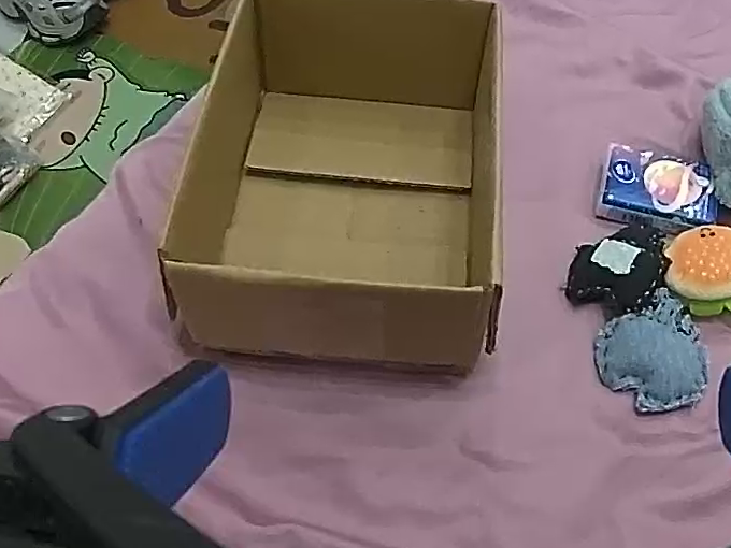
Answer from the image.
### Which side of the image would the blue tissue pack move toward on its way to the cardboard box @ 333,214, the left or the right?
Left

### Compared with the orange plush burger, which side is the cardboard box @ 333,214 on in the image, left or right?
Left

